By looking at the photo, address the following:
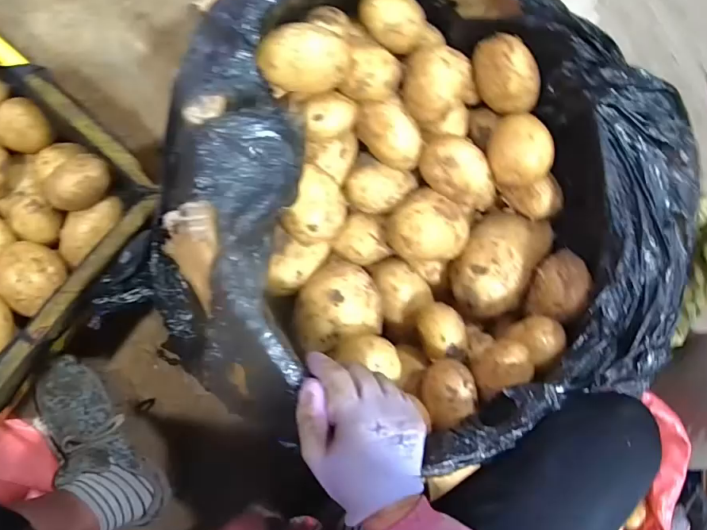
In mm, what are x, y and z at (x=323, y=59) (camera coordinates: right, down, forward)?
(-18, -189, 424)

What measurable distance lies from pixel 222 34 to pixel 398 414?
326 mm

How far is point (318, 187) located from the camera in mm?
492

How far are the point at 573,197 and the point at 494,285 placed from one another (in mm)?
144

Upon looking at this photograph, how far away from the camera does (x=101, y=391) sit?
0.57 metres

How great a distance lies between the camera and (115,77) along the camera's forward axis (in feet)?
2.10

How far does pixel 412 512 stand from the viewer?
34.3cm

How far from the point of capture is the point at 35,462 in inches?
21.16

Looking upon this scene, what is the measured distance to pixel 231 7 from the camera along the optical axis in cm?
35.3

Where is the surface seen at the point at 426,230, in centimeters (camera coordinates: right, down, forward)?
(8.2, -3.8, 53.6)

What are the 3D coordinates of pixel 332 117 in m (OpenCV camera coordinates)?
(-0.017, -0.151, 0.488)

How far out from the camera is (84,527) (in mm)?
415

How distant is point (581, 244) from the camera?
1.740 feet

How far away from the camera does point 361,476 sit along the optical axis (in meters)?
0.34
